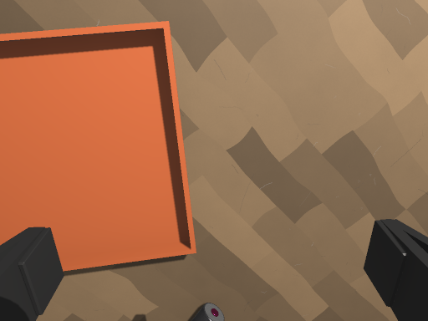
Depth to the tray located at (x=95, y=144), please.
[A] 3.7 in
[B] 8.1 in
=> [B]
Compute the depth of the spot at (x=123, y=275) in camera coordinates.
[A] 9.7 in
[B] 14.0 in
=> [A]
How far away does the spot at (x=290, y=272) sit from the point where this was shot?
[A] 10.4 in
[B] 5.5 in
=> [A]
Estimate how far the tray located at (x=95, y=144) lies from the spot at (x=266, y=3) in the physical scene.
[A] 2.7 in
[B] 1.3 in
[C] 5.5 in
[D] 0.6 in
=> [C]
